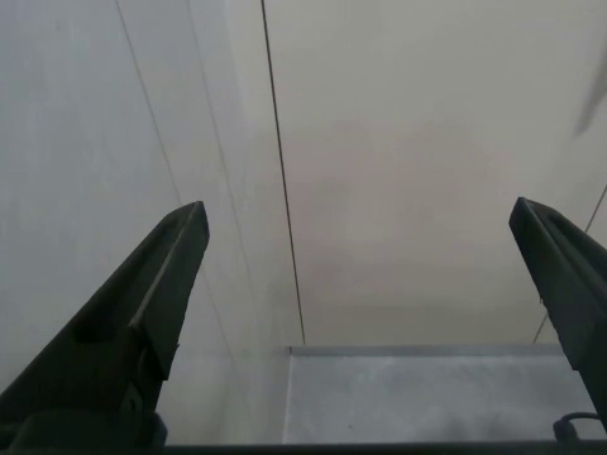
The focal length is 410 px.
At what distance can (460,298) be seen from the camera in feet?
2.014

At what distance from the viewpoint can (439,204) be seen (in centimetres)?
49.8

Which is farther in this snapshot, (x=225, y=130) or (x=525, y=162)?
(x=525, y=162)

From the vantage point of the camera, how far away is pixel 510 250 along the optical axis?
54.8 cm

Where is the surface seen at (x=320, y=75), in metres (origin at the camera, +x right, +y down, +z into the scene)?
(0.017, -0.147, 0.398)

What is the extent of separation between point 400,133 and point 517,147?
0.136 metres

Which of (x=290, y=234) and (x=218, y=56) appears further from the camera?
(x=290, y=234)

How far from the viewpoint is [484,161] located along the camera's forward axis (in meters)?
0.457

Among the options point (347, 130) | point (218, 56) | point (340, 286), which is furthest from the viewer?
point (340, 286)

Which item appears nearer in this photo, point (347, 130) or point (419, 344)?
point (347, 130)

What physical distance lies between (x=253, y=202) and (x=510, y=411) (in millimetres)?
604

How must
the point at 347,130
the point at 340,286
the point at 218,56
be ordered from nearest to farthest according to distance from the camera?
the point at 218,56 → the point at 347,130 → the point at 340,286

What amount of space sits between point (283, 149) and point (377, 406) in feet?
1.703

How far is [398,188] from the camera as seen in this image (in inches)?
19.08

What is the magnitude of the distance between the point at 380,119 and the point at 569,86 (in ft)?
0.637

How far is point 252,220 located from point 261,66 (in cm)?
15.7

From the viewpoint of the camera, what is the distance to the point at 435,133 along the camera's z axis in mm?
436

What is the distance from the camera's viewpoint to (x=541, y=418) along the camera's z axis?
685 millimetres

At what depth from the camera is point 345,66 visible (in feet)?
1.284

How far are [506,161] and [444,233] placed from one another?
0.396 feet

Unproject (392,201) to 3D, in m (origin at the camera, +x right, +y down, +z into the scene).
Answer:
(0.109, -0.032, 0.497)

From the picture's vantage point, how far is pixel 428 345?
70.1 centimetres

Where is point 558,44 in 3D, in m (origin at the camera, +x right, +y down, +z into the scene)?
(0.241, -0.173, 0.372)
